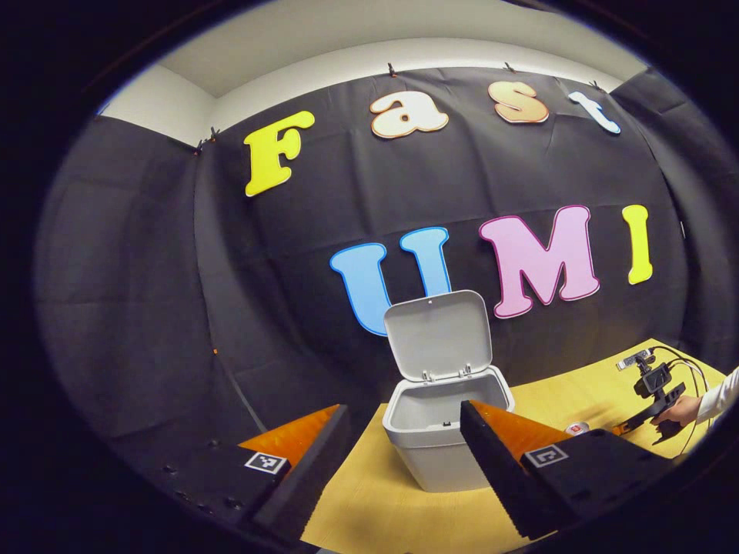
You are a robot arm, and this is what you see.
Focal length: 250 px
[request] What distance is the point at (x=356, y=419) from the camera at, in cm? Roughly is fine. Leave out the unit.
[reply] 80
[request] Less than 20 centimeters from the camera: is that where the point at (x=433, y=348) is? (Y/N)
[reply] N.
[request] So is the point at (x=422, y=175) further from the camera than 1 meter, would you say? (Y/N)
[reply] N.
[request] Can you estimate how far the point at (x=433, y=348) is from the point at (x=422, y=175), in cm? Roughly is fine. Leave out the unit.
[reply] 51
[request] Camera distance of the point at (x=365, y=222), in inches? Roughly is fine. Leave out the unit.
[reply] 26
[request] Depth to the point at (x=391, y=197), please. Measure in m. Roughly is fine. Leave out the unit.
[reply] 0.64
